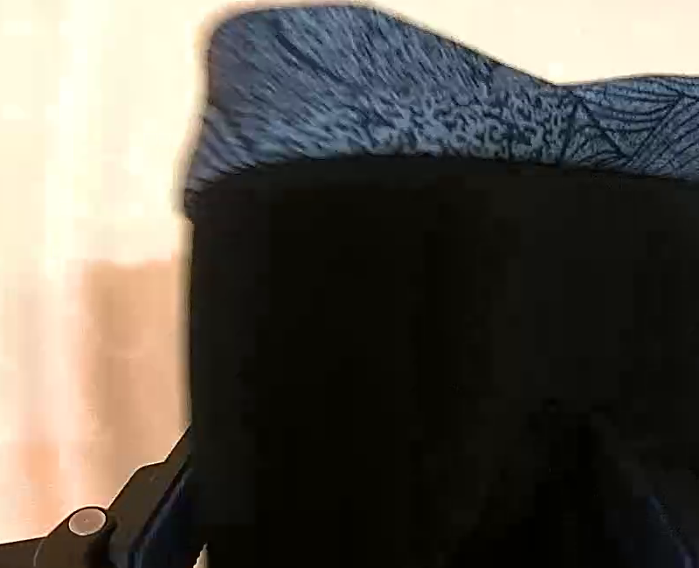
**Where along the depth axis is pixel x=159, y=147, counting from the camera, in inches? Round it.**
7 in

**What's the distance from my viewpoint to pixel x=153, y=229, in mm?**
173 mm

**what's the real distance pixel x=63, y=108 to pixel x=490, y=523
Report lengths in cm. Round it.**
19 cm

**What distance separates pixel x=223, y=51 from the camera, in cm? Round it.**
11 cm

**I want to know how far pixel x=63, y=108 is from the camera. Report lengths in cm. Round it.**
18 cm

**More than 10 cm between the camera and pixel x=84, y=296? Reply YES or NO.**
YES

